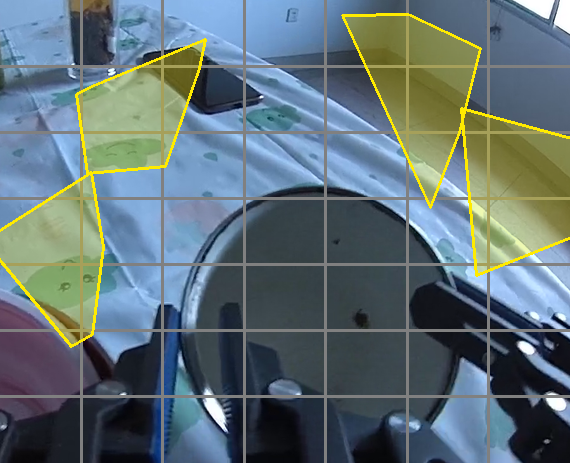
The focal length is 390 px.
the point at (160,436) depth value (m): 0.07
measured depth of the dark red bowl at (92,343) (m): 0.12
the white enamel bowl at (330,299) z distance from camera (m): 0.16
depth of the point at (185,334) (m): 0.12
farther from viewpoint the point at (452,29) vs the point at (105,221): point at (452,29)
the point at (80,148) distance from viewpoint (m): 0.29
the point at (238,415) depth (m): 0.07
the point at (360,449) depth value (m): 0.07
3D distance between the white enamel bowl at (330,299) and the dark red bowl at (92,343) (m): 0.09
